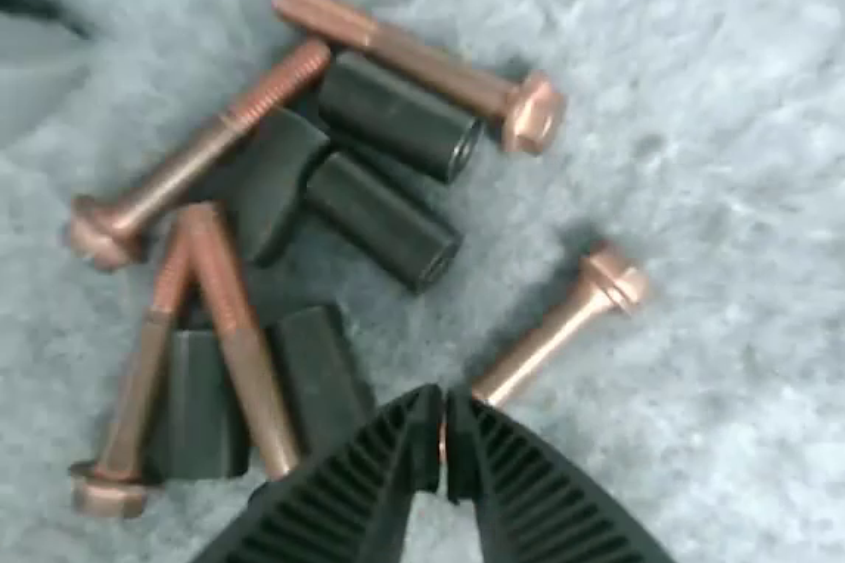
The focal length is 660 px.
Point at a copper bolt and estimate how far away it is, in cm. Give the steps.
Location: (528, 108)
Opposite edges: (340, 1), (555, 130)
Apparent span = √((555 − 340)² + (130 − 1)²) = 251 px
Actual span ≈ 6.1 cm
Distance from the camera = focal length × actual span ÷ apparent span = 660 × 6.1 ÷ 251 = 16.0 cm
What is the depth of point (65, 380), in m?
0.16
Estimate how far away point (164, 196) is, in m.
0.16
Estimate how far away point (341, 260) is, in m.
0.16
